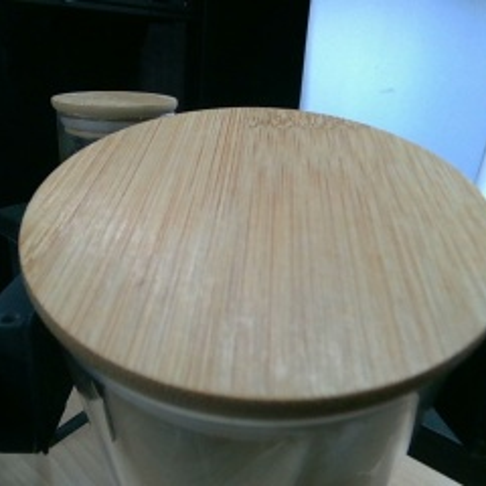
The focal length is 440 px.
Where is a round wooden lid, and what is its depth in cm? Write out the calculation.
Location: (98, 106)
Edge pixels: (53, 106), (175, 106)
Size in pixels = 175 - 53 = 122 px
True size ≈ 6.2 cm
Distance from the camera = focal length · true size / size in pixels = 440 · 6.2 / 122 = 22.4 cm
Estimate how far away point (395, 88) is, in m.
1.60
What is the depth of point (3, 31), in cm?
108.0
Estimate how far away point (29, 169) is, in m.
1.26
